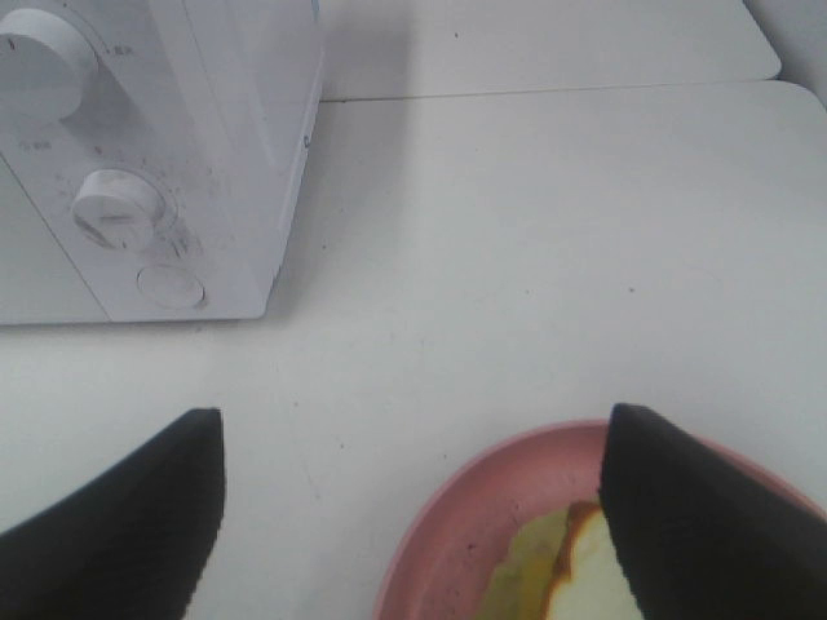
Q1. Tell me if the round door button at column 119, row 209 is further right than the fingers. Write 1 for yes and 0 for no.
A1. 0

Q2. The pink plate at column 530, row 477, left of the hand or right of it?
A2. Right, no doubt.

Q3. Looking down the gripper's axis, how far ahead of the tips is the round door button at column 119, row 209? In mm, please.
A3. 187 mm or so.

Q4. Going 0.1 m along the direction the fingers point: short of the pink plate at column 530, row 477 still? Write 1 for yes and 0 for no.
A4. 1

